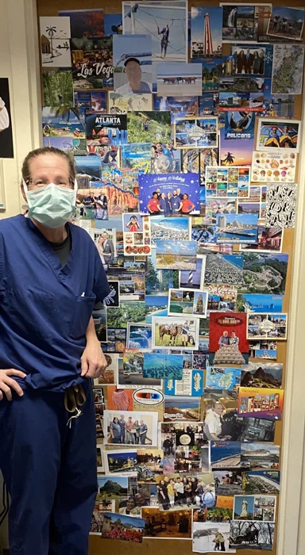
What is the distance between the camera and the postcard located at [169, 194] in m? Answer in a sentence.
Seen from the camera, the postcard located at [169, 194] lies at a depth of 1.77 meters.
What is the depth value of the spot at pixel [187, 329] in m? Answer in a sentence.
From the look of it, the spot at pixel [187, 329] is 1.83 meters from the camera.
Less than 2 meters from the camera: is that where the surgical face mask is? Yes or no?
Yes
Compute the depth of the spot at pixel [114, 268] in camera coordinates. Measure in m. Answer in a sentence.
The spot at pixel [114, 268] lies at roughly 1.82 meters from the camera.
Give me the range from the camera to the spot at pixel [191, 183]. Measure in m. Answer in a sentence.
The distance between the camera and the spot at pixel [191, 183] comes out to 1.76 meters.
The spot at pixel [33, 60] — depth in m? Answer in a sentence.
Along the camera's viewing axis, the spot at pixel [33, 60] is 1.69 meters out.
